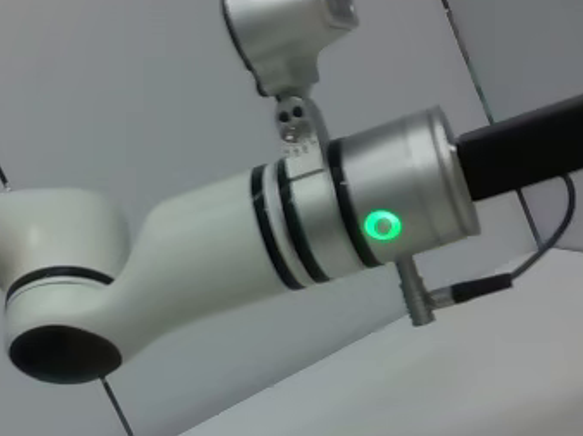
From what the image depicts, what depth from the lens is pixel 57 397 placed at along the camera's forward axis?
868 mm

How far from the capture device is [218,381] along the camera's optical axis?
2.966 ft

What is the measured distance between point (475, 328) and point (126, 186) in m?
0.306

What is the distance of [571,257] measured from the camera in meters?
0.908

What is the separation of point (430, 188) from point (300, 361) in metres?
0.521

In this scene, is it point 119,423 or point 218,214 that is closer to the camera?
point 218,214

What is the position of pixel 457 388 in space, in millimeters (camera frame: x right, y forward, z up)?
(117, 741, -121)

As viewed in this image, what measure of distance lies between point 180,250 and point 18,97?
1.402ft

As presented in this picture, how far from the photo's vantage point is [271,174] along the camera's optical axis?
0.449m

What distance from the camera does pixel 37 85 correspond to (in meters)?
0.835

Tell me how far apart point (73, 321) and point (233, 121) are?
0.435 metres

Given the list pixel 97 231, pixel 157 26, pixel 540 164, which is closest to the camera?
pixel 540 164

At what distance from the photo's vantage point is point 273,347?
0.914 meters

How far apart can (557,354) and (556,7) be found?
0.252m

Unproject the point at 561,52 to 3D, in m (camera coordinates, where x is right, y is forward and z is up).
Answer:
(0.201, 0.803, 0.123)

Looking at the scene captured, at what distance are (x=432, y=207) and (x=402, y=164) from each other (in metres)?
0.021

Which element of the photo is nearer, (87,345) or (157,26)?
(87,345)

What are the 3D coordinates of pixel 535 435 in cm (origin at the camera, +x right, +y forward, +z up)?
(14.5, 63.1, -13.0)

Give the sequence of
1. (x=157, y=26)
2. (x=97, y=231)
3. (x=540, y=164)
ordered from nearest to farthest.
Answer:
(x=540, y=164) < (x=97, y=231) < (x=157, y=26)

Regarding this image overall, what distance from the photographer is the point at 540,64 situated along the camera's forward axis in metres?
0.837

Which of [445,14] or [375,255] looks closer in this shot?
[375,255]

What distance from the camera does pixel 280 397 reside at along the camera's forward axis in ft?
2.845

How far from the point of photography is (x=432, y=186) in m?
0.423
